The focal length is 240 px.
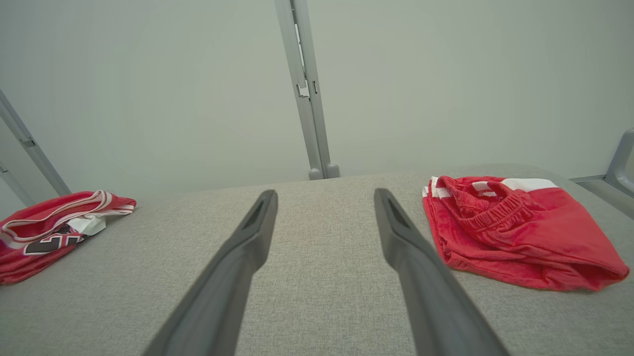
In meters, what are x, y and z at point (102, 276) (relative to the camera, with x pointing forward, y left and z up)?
(0.312, 0.283, -0.132)

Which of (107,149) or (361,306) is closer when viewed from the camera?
(361,306)

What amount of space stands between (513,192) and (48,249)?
0.623 meters

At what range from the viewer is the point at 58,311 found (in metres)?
0.274

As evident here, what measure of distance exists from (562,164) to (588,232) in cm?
75.0

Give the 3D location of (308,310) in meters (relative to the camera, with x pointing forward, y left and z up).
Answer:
(0.229, 0.007, -0.126)

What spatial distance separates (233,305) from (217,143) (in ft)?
2.511

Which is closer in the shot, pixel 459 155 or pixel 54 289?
pixel 54 289

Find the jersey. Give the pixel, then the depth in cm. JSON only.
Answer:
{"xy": [55, 222], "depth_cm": 38.2}

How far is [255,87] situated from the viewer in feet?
2.200

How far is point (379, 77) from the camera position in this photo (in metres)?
0.650

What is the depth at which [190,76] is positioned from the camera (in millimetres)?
667

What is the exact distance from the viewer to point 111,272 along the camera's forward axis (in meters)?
0.317

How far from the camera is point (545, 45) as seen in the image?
58.4 cm

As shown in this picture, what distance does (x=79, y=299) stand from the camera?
284 millimetres

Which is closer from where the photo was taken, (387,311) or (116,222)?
(387,311)

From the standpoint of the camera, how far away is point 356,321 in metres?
0.214

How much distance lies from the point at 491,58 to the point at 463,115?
155 mm
